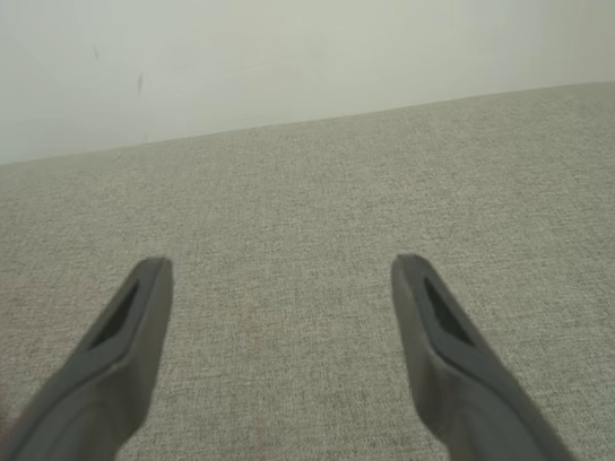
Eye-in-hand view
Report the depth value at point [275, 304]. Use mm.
233 millimetres
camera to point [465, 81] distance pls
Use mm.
545 millimetres
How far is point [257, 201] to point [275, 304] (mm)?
84 millimetres
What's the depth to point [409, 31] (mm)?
515 millimetres
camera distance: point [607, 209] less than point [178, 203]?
yes
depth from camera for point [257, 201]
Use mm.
302 millimetres
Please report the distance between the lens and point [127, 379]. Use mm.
83 millimetres
